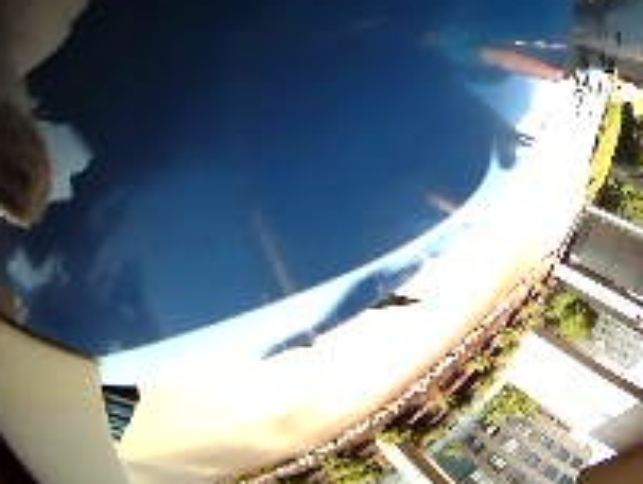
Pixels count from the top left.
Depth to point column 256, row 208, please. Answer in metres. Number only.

0.104

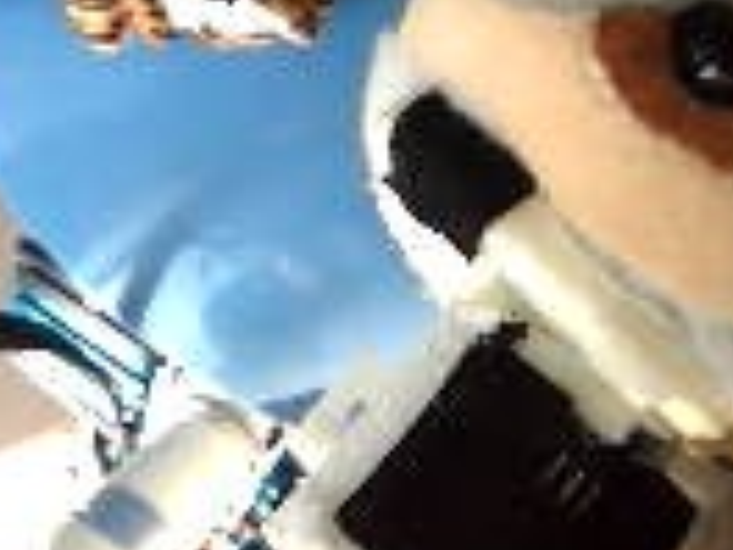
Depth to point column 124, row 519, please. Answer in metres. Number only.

0.231

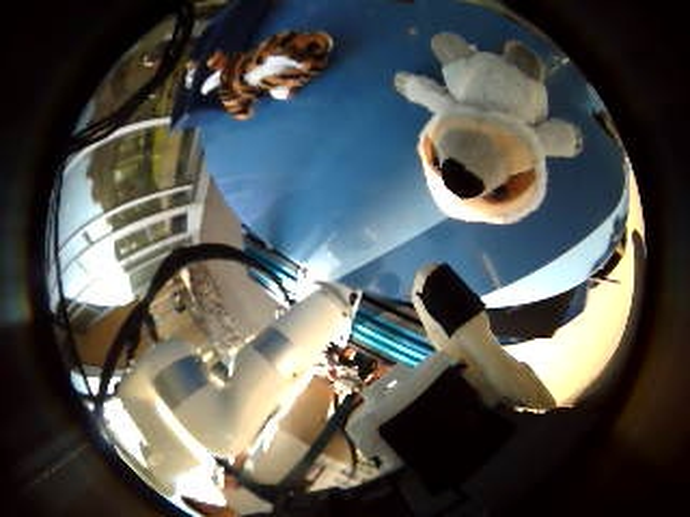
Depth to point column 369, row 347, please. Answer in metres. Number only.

0.325

